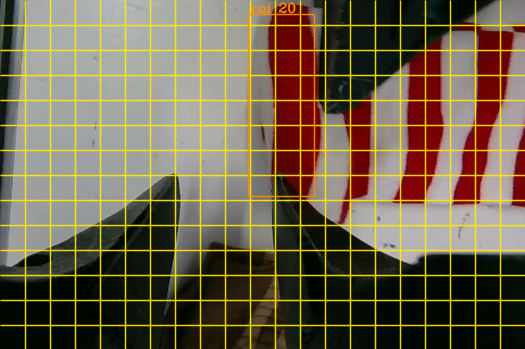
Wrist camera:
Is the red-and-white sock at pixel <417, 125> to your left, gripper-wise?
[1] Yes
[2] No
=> [2]
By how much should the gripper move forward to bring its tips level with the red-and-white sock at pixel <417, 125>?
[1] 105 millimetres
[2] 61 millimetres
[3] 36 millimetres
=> [3]
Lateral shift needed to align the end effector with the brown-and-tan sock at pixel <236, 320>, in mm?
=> right: 5 millimetres
